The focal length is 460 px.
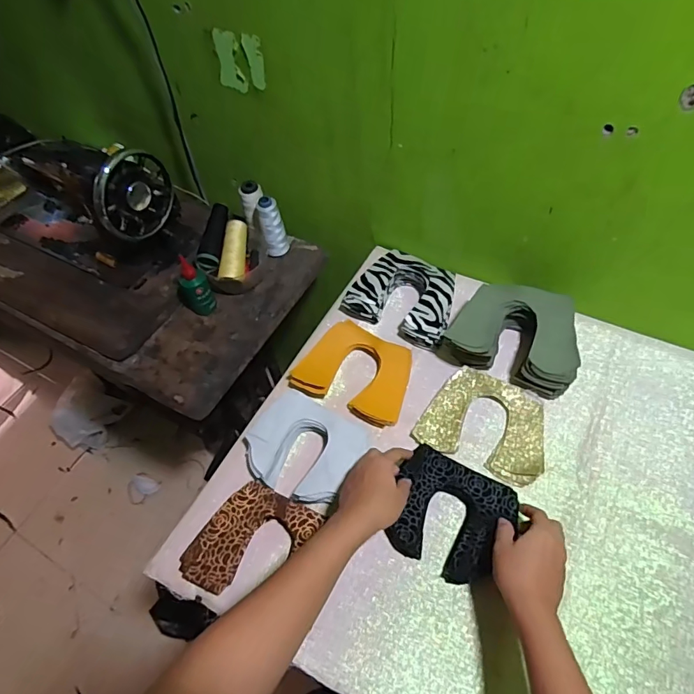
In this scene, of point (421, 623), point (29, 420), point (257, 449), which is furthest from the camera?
point (29, 420)

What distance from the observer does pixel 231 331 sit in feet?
2.55

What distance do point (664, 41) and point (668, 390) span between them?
0.43 meters

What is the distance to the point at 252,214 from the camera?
838 mm

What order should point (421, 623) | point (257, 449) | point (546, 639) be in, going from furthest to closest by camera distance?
point (257, 449)
point (421, 623)
point (546, 639)

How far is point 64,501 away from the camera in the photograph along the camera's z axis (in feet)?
4.68

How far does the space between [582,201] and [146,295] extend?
70.8 cm

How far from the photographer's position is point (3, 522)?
143.8 cm

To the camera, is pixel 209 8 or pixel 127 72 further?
pixel 127 72

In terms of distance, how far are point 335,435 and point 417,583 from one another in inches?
7.85

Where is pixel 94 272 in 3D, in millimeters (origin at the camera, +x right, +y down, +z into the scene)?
(-470, -140, 862)

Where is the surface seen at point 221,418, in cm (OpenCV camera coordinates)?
(-29.3, 16.8, 108.3)

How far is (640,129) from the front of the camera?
50.6 cm

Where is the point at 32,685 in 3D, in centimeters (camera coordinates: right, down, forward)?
(-78.9, 85.0, 116.3)

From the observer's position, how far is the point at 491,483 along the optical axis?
0.56 meters

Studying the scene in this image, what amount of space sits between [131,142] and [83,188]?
0.36 metres

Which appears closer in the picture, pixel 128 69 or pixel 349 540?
pixel 349 540

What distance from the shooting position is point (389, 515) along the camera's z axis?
48.6 centimetres

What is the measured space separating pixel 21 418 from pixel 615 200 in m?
1.88

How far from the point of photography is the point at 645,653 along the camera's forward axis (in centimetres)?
48.7

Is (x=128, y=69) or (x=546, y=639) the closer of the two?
(x=546, y=639)

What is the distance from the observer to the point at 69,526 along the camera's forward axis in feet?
4.53

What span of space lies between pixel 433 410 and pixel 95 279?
2.086ft
